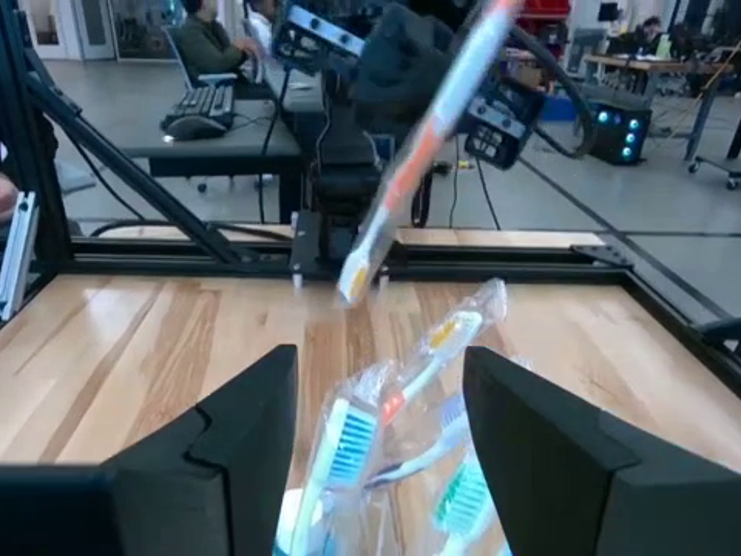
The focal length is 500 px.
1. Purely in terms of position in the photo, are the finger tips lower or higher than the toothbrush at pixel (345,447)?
Higher
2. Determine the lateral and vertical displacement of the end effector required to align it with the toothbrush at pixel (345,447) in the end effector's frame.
Left 0.7 cm, down 5.4 cm
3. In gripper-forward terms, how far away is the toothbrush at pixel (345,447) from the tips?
4.0 cm
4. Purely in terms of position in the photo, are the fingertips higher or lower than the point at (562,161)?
Lower
